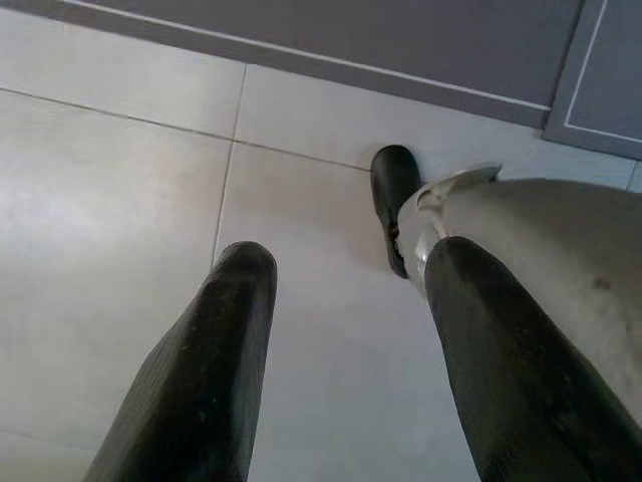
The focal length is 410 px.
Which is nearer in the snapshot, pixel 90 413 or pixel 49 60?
pixel 49 60

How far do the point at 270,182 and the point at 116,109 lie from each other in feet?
0.85

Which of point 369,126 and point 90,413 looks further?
point 90,413

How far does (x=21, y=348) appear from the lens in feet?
2.25

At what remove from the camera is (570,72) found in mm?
582

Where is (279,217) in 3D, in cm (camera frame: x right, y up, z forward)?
(-6.9, 3.4, 62.3)

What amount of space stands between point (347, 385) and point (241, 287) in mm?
648

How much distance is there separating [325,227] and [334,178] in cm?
7.5

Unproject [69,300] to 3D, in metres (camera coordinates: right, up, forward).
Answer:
(-0.418, -0.100, 0.664)

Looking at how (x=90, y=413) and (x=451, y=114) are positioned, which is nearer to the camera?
(x=451, y=114)

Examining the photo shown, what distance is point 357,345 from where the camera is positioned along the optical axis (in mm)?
662

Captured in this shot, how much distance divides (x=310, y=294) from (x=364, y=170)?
211 millimetres

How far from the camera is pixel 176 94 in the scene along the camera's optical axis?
1.990 feet

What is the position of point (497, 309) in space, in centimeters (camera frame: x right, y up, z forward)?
(3.0, -1.2, 7.1)

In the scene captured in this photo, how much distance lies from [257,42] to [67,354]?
59.3 centimetres

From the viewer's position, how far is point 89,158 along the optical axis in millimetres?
612

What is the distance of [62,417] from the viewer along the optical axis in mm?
705

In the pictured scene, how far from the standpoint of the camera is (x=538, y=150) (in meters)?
0.60

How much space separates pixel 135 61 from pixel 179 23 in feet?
0.28

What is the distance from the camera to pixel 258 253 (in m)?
0.09

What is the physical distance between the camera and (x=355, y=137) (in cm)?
60.8
